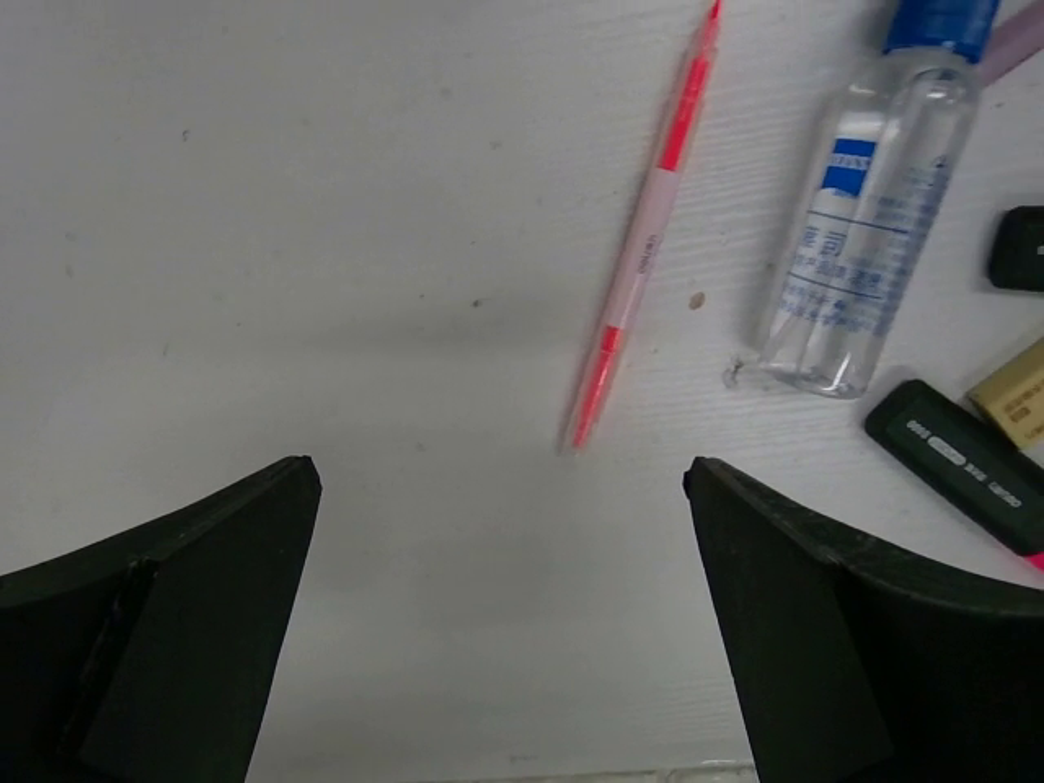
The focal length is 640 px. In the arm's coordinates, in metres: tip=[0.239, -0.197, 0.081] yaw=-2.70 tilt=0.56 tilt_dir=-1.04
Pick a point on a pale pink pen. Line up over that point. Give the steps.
Pale pink pen: at (664, 178)
Spot straight below the gripper: (521, 381)
Error right in the image ≈ 0.044 m
Error up in the image ≈ 0.064 m
Image right, in the arm's axes = (cos(yaw), sin(yaw)) = (cos(-2.70), sin(-2.70)) = (-0.904, -0.427)
Image up, in the arm's axes = (-sin(yaw), cos(yaw)) = (0.427, -0.904)
Move = error right * image right + error up * image up = 0.044 * (-0.904, -0.427) + 0.064 * (0.427, -0.904) = (-0.012, -0.077) m
Goal = tip + move = (0.239, -0.197) + (-0.012, -0.077) = (0.227, -0.274) m
Length of the move = sqrt((-0.012)^2 + (-0.077)^2) = 0.078 m
Already lined up (within 0.02 m)? 0.078 >= 0.02, so no
